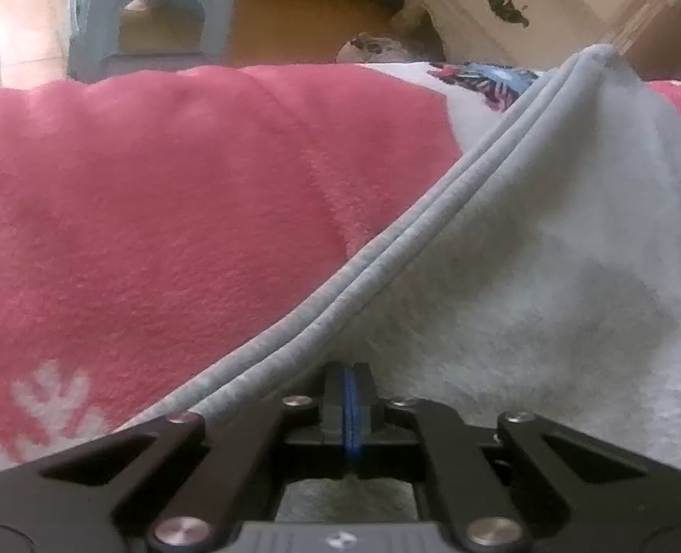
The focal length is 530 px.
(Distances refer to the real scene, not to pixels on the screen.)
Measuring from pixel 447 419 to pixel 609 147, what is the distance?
0.28m

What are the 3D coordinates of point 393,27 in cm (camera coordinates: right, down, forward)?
(13.6, -63.8, 124.1)

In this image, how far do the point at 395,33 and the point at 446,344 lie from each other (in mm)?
1244

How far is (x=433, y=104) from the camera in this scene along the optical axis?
0.839 ft

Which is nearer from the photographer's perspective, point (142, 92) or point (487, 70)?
point (142, 92)

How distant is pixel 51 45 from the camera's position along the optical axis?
84.5cm

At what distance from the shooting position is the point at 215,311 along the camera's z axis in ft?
0.49

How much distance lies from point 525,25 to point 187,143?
3.391 ft

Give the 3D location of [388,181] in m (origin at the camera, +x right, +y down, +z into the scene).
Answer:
(0.019, -0.038, 0.209)

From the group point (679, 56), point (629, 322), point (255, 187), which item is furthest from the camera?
point (679, 56)

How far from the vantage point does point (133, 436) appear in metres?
0.08

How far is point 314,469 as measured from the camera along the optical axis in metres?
0.10

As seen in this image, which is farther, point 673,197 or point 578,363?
point 673,197

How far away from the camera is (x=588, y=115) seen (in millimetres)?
313

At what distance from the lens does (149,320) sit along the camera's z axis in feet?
0.46

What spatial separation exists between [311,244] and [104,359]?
0.258ft

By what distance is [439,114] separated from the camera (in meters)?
0.25

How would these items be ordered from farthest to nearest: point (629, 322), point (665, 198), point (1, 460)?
point (665, 198) → point (629, 322) → point (1, 460)

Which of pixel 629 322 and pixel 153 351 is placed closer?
pixel 153 351

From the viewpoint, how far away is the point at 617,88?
1.232 feet

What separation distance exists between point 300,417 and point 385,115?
16.8 centimetres

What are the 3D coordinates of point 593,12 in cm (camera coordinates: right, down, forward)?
(49.2, -50.5, 83.9)

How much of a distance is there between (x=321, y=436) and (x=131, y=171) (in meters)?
0.11
